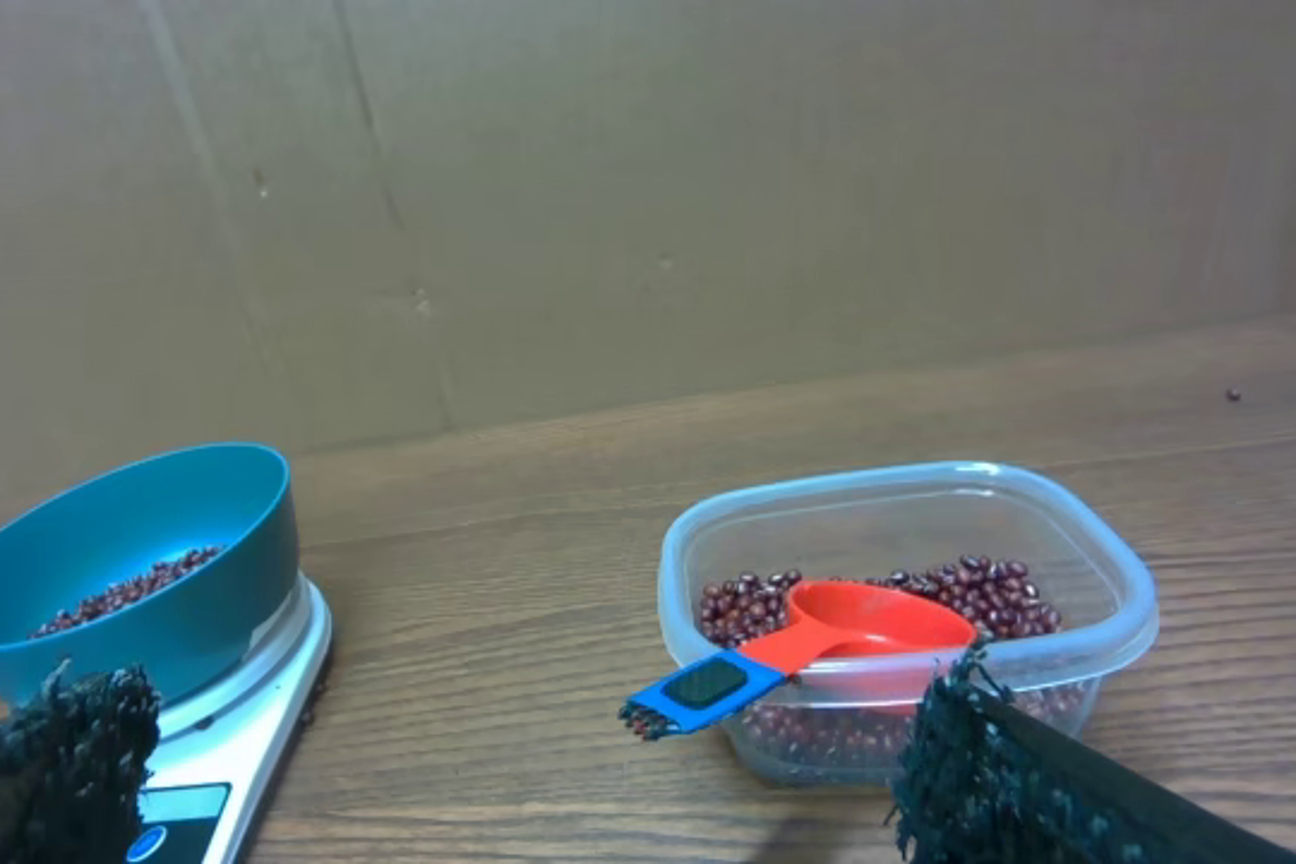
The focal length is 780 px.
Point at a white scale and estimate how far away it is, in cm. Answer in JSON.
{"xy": [226, 730], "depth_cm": 34.8}
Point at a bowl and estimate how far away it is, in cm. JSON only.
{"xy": [200, 495], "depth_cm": 44.5}
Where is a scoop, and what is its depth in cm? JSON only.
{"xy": [858, 620], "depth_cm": 28.1}
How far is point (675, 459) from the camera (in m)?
0.54
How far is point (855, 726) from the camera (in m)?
0.26
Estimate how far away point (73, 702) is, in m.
0.08
